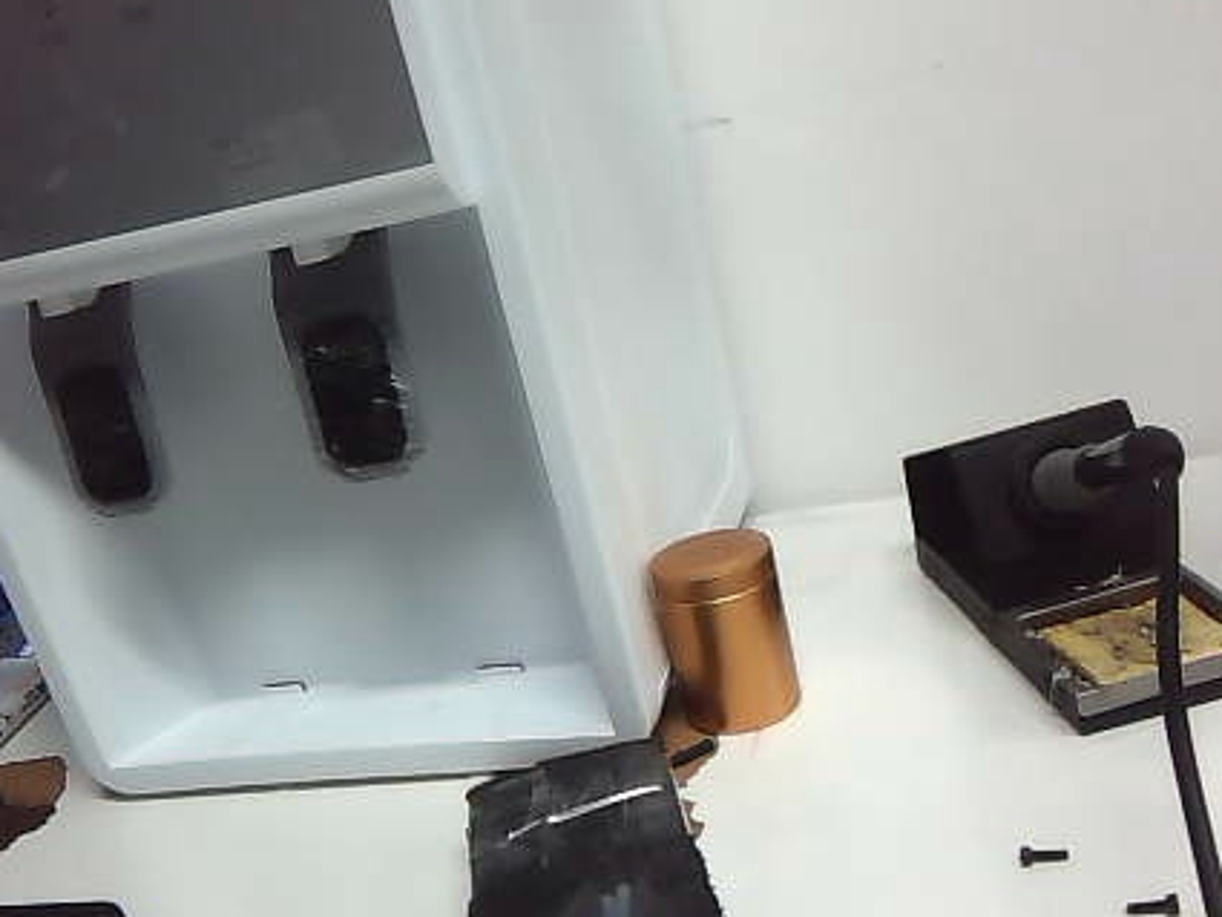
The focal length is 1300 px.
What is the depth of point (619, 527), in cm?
44.9
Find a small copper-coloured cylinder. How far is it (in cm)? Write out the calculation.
Location: (711, 576)
Edges: (704, 532), (743, 730)
Size in the image = √((743 − 704)² + (730 − 532)²) = 202 px
Physical size ≈ 7.4 cm
Distance from the camera = focal length × physical size ÷ size in the image = 1300 × 7.4 ÷ 202 = 47.6 cm
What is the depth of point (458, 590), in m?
0.511
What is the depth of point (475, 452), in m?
0.475
